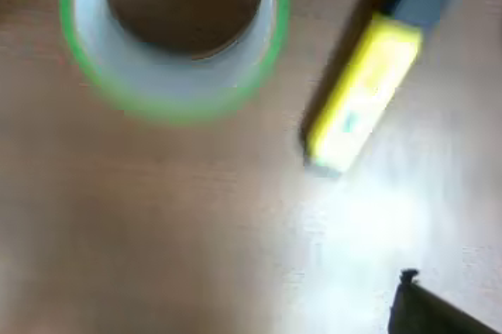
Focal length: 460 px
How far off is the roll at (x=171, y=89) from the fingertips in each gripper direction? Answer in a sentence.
The end effector reaches the roll at (x=171, y=89) with its fingertips after moving 0.009 m to the left, 0.001 m up and 0.135 m forward.

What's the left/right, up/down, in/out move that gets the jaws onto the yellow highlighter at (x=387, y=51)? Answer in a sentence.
From the current fingertip position, the yellow highlighter at (x=387, y=51) is reached by moving 0.093 m to the right, 0.019 m up and 0.141 m forward.

